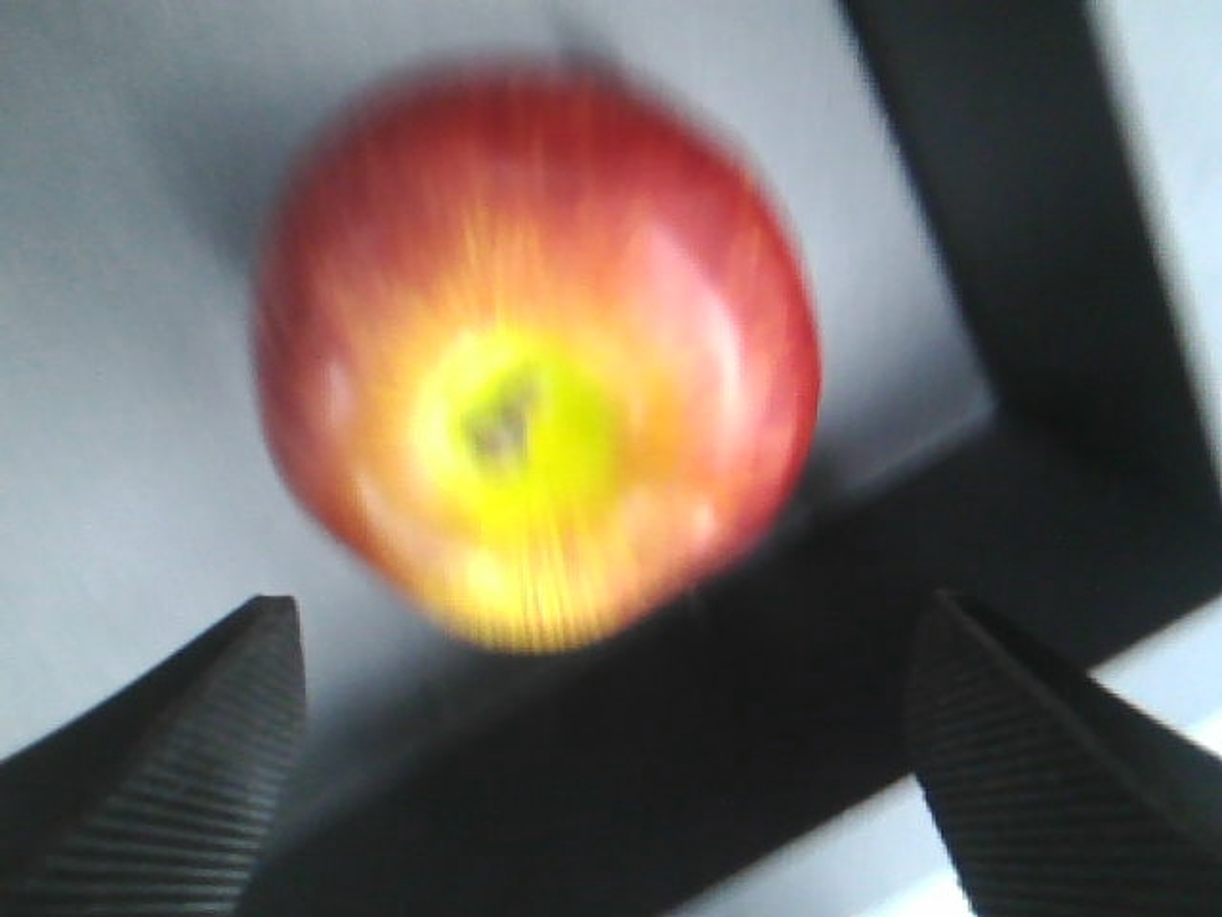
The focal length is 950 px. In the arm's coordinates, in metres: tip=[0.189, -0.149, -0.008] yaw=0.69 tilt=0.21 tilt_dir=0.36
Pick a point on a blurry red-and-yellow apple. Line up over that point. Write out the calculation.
Blurry red-and-yellow apple: at (537, 383)
Where the gripper would land: (586, 614)
Offset right in the image ≈ -0.006 m
Offset up in the image ≈ 0.034 m
Image right, in the arm's axes = (cos(yaw), sin(yaw)) = (cos(0.69), sin(0.69)) = (0.771, 0.637)
Image up, in the arm's axes = (-sin(yaw), cos(yaw)) = (-0.637, 0.771)
Move = offset right × image right + offset up × image up = -0.006 × (0.771, 0.637) + 0.034 × (-0.637, 0.771) = (-0.026, 0.022) m
New position = tip + move = (0.189, -0.149) + (-0.026, 0.022) = (0.163, -0.127) m
Length of the move = √((-0.026)² + 0.022²) = 0.034 m
Lined up to begin with (within 0.02 m)? 0.034 ≥ 0.02, so no
